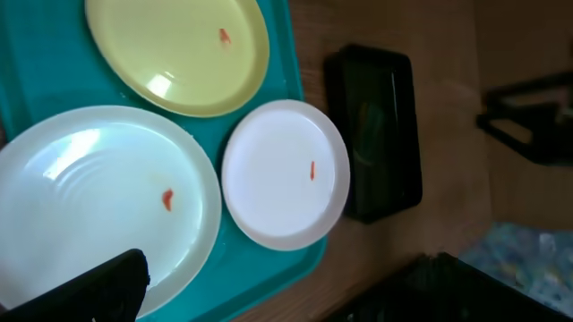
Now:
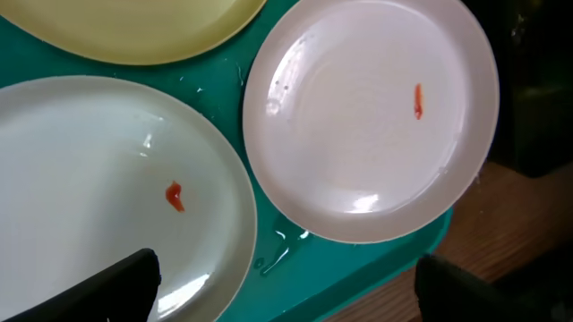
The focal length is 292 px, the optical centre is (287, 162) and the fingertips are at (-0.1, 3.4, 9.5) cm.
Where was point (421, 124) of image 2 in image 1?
[311, 184]
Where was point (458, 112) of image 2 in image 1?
[331, 180]
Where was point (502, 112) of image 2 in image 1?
[351, 185]
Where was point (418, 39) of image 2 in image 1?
[314, 137]
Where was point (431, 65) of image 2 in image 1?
[319, 152]
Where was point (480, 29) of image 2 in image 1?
[342, 139]
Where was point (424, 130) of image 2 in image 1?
[313, 187]
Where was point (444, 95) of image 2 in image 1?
[324, 170]
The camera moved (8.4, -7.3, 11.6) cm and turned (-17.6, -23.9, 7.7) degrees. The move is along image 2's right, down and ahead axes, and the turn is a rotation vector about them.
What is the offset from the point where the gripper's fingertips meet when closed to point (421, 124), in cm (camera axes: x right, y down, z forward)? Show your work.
Same point in image 1: (311, 184)
Lens distortion: small
Corrected for the turn = (311, 184) rotated by (17.6, 23.9, -7.7) degrees = (446, 75)
Parallax in y = 75 - 124 = -49 px
Pixels from centre = 75 - 162 = -87 px
Depth = (focal length * move down - pixels from centre * move ahead) / parallax = (292 * (-7.3) - (-87) * 11.6) / (-49) = (-2131.6 - (-1009.2)) / (-49) = -1122.4 / (-49) = 22.9 cm
Right of the camera = (x - centre x) * depth / focal length = (421 - 287) * 22.9 / 292 = 10.5 cm
Down from the camera = (y - centre y) * depth / focal length = (124 - 162) * 22.9 / 292 = -3.0 cm
From the fingertips = (right, down, depth) - fingertips = (10.5, -3.0, 22.9) - (-0.1, 3.4, 9.5) = (10.6, -6.4, 13.4) cm
Between the fingers? no
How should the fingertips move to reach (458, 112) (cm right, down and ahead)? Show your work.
Same point in image 1: (331, 180)
Lens distortion: small
Corrected for the turn = (331, 180) rotated by (17.6, 23.9, -7.7) degrees = (474, 66)
Parallax in y = 66 - 112 = -46 px
Pixels from centre = 66 - 162 = -96 px
Depth = (focal length * move down - pixels from centre * move ahead) / parallax = (292 * (-7.3) - (-96) * 11.6) / (-46) = (-2131.6 - (-1113.6)) / (-46) = -1018 / (-46) = 22.1 cm
Right of the camera ≈ 13.1 cm
Down from the camera ≈ -3.8 cm
From the fingertips = (right, down, depth) - fingertips = (13.1, -3.8, 22.1) - (-0.1, 3.4, 9.5) = (13.2, -7.2, 12.6) cm
Between the fingers? no
